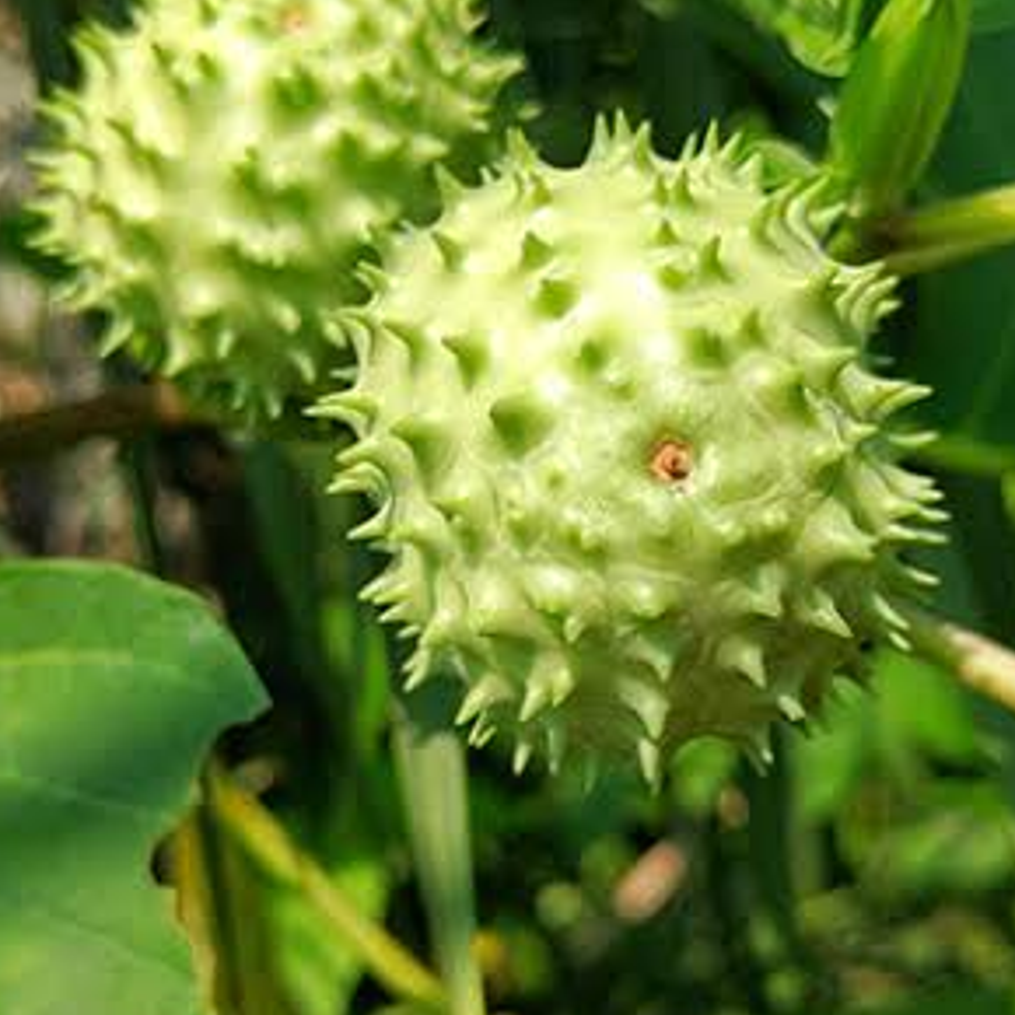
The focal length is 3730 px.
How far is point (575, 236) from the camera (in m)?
0.246
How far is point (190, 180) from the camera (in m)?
0.280
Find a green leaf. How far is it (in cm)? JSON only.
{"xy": [911, 64], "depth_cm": 25.2}
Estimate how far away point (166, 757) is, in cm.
27.0
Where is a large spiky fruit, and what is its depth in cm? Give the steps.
Position in the image: (631, 453)
Opposite edges: (519, 145), (708, 733)
Size in the image = sqrt((708 - 519)**2 + (733 - 145)**2) = 618 px
True size ~ 4.0 cm
Distance = focal length * true size / size in the image = 3730 * 4.0 / 618 = 24.1 cm
